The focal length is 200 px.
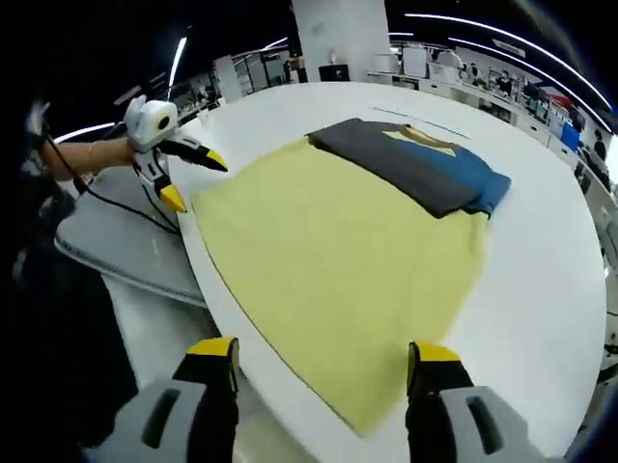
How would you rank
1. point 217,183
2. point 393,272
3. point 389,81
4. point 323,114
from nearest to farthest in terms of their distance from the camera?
point 393,272 → point 217,183 → point 323,114 → point 389,81

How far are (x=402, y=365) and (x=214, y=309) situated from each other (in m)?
0.168

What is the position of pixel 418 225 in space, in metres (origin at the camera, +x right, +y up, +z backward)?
(0.096, 0.021, -0.182)

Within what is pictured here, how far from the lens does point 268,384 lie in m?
0.124

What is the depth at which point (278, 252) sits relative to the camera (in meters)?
0.196

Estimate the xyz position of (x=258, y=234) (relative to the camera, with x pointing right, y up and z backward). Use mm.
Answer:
(-66, 13, -215)

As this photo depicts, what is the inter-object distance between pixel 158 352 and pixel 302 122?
55.2 cm

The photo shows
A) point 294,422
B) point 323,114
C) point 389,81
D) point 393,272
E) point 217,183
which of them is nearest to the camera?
point 294,422

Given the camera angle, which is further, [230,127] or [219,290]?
[230,127]

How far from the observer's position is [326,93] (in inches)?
27.72

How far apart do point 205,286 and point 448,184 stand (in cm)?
31.3

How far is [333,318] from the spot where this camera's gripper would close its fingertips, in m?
0.019

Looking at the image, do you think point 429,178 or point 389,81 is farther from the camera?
point 389,81

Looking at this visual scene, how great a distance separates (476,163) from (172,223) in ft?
1.734

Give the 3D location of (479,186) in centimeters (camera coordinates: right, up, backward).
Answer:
(21.9, 8.3, -20.8)

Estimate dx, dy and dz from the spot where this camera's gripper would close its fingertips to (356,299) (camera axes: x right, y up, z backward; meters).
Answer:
(0.018, 0.015, -0.025)

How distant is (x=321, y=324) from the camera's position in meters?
0.146

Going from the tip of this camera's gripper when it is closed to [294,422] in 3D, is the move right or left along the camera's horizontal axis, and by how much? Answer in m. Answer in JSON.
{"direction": "left", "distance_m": 0.029}

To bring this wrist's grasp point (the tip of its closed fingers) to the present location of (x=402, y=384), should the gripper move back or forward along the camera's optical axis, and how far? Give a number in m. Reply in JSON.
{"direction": "back", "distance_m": 0.021}

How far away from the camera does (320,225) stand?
0.205 metres

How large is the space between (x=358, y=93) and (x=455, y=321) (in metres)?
0.859

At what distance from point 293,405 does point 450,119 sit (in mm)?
681

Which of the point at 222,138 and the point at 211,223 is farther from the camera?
the point at 222,138

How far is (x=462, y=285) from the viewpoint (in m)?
0.140

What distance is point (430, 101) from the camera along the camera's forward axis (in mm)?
530

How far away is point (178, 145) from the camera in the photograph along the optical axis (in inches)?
9.22

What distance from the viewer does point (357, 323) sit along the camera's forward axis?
141 millimetres
